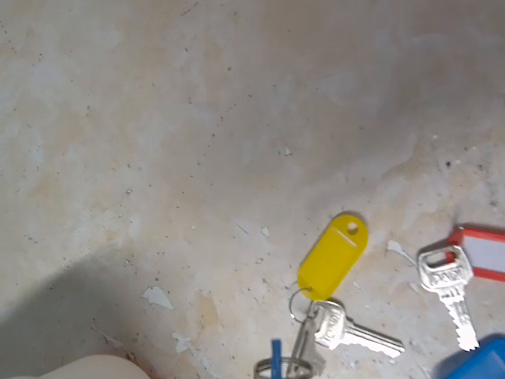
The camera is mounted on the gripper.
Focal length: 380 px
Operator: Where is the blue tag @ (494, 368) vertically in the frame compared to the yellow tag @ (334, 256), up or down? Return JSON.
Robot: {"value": "down"}
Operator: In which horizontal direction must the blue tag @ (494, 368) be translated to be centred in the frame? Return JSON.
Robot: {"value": "left"}
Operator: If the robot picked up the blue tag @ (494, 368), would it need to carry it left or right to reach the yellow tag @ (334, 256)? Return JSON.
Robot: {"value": "left"}
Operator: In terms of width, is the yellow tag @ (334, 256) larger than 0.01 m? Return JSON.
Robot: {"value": true}
